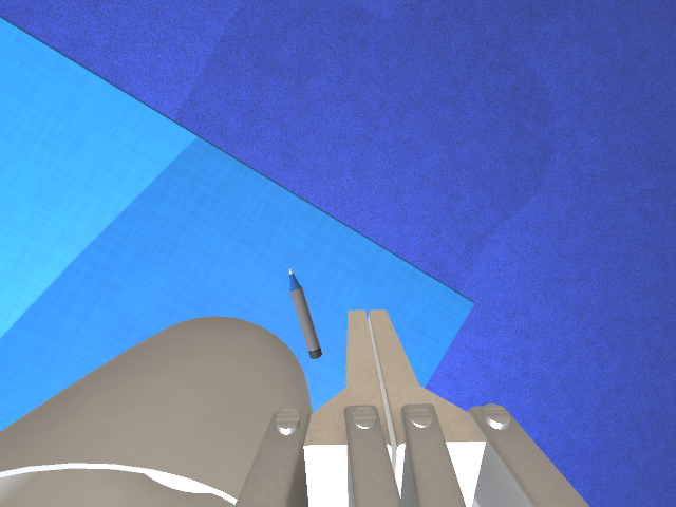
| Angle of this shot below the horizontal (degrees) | 80 |
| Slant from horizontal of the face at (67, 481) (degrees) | 87 |
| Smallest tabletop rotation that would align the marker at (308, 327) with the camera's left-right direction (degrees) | 74 |
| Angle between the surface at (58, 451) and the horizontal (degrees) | 90 |
